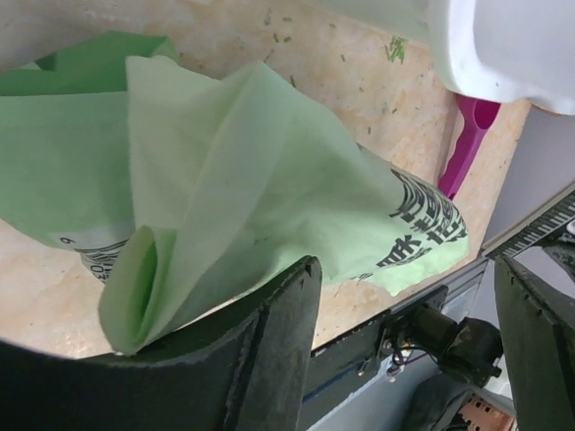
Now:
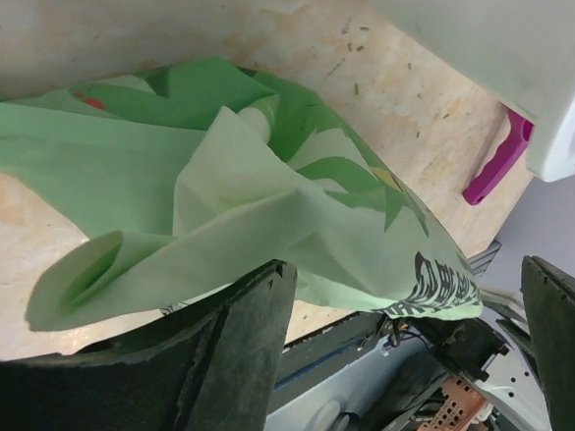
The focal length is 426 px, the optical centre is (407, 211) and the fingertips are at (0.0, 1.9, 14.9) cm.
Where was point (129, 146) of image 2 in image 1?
[56, 121]
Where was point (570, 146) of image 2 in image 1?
[477, 54]
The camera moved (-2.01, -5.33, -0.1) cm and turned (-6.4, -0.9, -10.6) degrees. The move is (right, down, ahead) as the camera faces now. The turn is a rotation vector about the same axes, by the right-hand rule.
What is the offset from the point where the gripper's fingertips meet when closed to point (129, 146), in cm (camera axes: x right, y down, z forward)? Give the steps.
In image 1: (56, 121)
Lens distortion: small
With the camera's turn undone = (56, 121) rotated by (6.4, 0.9, 10.6) degrees = (81, 7)
Shift in y = 7 − 146 = -139 px
Pixels from centre = 7 − 211 = -204 px
Depth = (focal length × move down − pixels from centre × move ahead) ÷ shift = (426 × (-5.33) − (-204) × (-0.1)) ÷ (-139) = (-2270.58 − 20.4) ÷ (-139) = -2290.98 ÷ (-139) = 16.5 cm
Right of the camera = (x − centre x) × depth ÷ focal length = (129 − 407) × 16.5 ÷ 426 = -10.8 cm
Down from the camera = (y − centre y) × depth ÷ focal length = (146 − 211) × 16.5 ÷ 426 = -2.5 cm
From the fingertips = (right, down, depth) − fingertips = (-10.8, -2.5, 16.5) − (0.0, 1.9, 14.9) = (-10.8, -4.4, 1.6) cm
Between the fingers? no
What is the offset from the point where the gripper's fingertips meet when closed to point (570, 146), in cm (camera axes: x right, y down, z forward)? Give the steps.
In image 1: (477, 54)
Lens distortion: small
With the camera's turn undone = (477, 54) rotated by (6.4, 0.9, 10.6) degrees = (521, 14)
Shift in y = 14 − 146 = -132 px
Pixels from centre = 14 − 211 = -197 px
Depth = (focal length × move down − pixels from centre × move ahead) ÷ shift = (426 × (-5.33) − (-197) × (-0.1)) ÷ (-132) = (-2270.58 − 19.7) ÷ (-132) = -2290.28 ÷ (-132) = 17.4 cm
Right of the camera = (x − centre x) × depth ÷ focal length = (570 − 407) × 17.4 ÷ 426 = 6.7 cm
Down from the camera = (y − centre y) × depth ÷ focal length = (146 − 211) × 17.4 ÷ 426 = -2.7 cm
From the fingertips = (right, down, depth) − fingertips = (6.7, -2.7, 17.4) − (0.0, 1.9, 14.9) = (6.7, -4.6, 2.5) cm
Between the fingers? no
